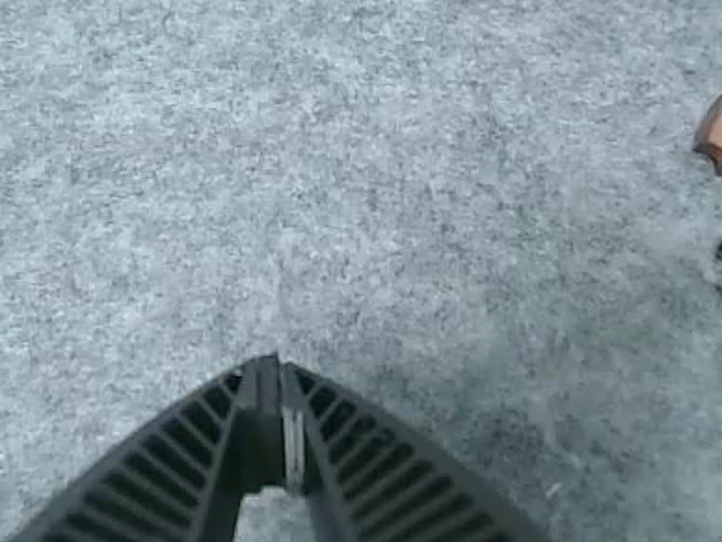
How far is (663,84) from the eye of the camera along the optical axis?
0.222 meters

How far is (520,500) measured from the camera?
0.565 feet

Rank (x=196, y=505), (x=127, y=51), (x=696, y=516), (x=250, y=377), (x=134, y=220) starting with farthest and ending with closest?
(x=127, y=51) > (x=134, y=220) > (x=696, y=516) > (x=250, y=377) > (x=196, y=505)

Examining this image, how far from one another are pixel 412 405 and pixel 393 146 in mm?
68

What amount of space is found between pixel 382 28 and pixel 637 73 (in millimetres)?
69

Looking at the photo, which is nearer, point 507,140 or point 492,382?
point 492,382

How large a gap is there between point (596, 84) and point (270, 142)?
8.7cm

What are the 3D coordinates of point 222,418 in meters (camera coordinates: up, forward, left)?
(-0.021, 0.122, 0.020)

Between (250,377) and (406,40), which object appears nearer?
(250,377)

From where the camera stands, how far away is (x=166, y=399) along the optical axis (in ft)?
0.593

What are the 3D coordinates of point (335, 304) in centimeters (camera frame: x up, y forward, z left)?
(-0.8, 19.1, 0.6)

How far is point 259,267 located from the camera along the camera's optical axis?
0.196m

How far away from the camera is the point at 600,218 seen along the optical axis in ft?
0.664

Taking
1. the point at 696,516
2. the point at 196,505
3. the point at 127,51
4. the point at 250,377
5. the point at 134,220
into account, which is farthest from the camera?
the point at 127,51

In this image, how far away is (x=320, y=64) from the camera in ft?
0.736

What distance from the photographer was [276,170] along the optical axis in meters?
0.208

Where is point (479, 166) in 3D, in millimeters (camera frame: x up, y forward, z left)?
(26, 209, -29)

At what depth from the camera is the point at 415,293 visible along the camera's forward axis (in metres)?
0.193

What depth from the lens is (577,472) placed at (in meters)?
0.175

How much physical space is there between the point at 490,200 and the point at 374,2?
0.072m

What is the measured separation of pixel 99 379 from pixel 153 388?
1.2 centimetres

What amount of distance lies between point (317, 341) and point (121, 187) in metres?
0.064

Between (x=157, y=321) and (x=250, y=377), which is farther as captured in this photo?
(x=157, y=321)
